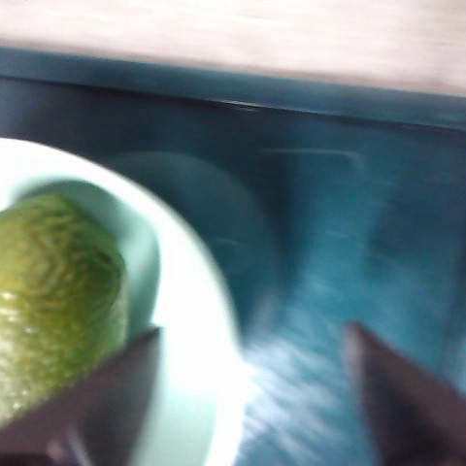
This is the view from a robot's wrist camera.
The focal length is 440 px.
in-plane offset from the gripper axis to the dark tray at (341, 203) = Right by 2.8 centimeters / up by 2.8 centimeters
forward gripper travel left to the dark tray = 3.6 centimeters
